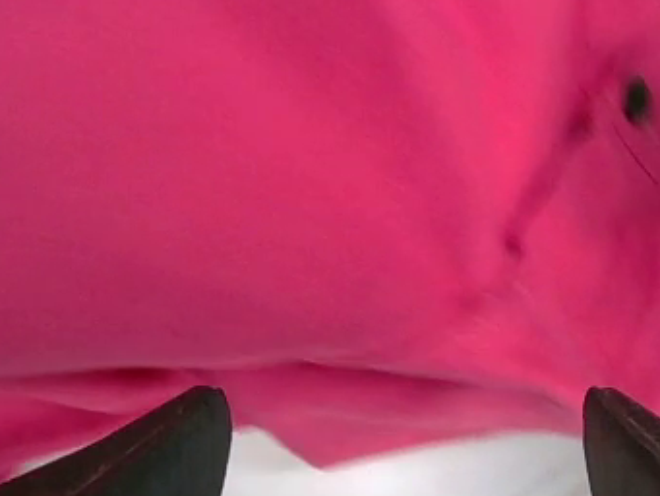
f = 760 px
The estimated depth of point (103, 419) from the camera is 24.1 cm.
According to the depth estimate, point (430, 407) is 26.2 cm from the camera.
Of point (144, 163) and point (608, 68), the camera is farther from point (608, 68).
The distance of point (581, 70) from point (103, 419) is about 21.9 cm.
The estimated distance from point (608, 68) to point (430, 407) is 16.0 cm.
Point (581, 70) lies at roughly 30.0 cm from the camera.
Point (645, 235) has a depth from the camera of 31.3 cm.
